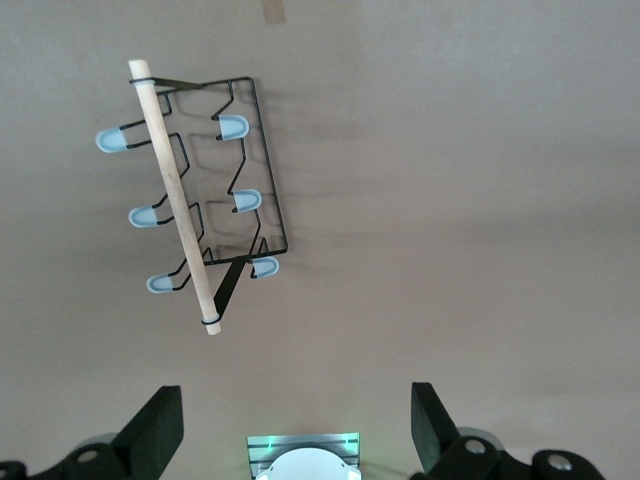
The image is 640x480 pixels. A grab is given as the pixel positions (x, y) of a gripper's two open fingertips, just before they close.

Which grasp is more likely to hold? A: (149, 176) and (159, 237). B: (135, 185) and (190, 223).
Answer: A

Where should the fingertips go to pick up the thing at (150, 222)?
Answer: [[151, 188], [163, 228]]

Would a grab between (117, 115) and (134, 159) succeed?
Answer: Yes

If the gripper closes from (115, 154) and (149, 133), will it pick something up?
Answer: Yes

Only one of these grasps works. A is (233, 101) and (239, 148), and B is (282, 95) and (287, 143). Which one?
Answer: A

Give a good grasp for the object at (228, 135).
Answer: [[236, 102], [242, 146]]

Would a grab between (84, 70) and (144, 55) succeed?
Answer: No

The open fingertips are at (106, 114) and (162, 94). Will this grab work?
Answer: No

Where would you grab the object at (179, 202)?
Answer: [[173, 242], [222, 225]]

